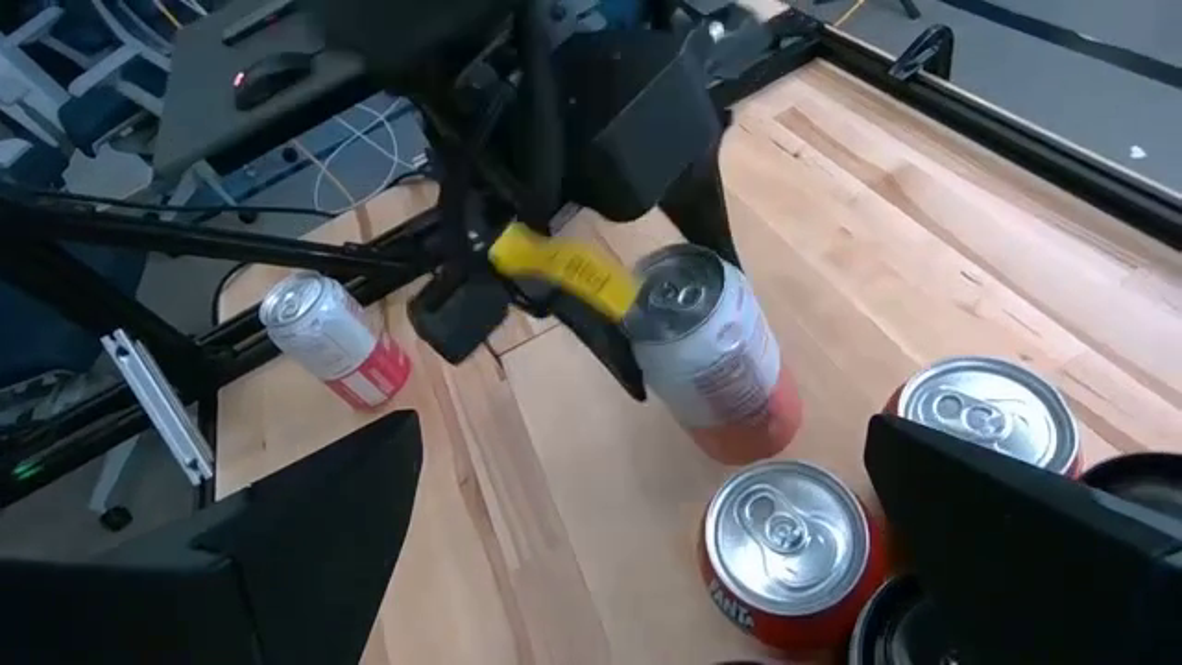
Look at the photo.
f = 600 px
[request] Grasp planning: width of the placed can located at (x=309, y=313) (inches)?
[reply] I'd put it at 2.4 in.
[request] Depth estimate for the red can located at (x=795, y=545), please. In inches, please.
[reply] Estimated at 8.0 in.
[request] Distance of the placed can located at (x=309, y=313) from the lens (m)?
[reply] Close to 0.442 m.
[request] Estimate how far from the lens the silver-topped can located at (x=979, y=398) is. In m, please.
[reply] Looks like 0.215 m.
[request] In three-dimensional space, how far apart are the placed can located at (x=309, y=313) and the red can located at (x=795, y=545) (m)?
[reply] Estimated: 0.380 m.
